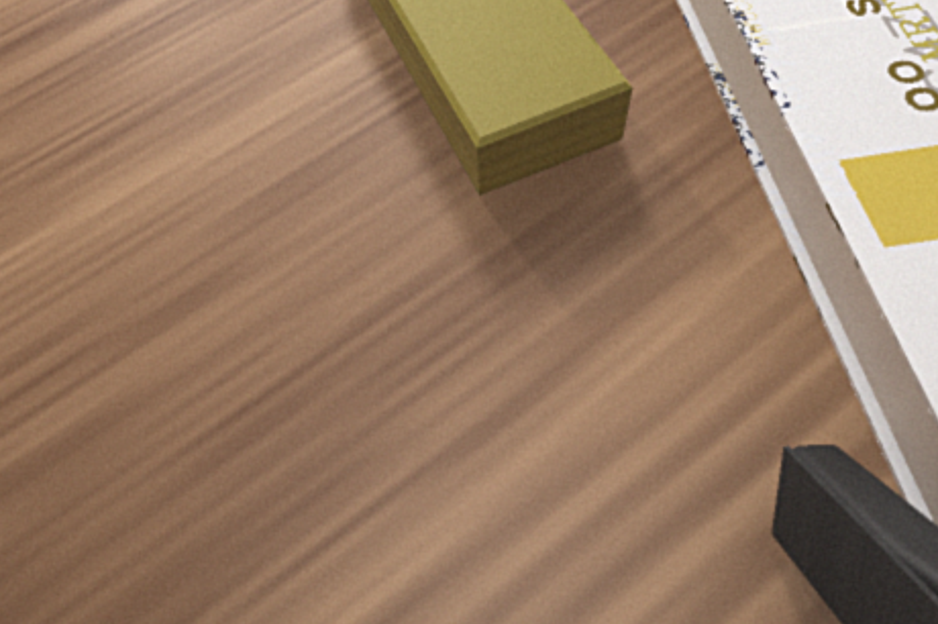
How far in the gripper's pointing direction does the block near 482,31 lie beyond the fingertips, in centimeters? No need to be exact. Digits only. 6
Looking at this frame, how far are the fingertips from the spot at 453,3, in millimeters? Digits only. 93
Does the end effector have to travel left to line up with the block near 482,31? No.
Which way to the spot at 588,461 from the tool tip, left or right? right
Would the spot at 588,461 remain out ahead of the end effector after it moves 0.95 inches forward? No.
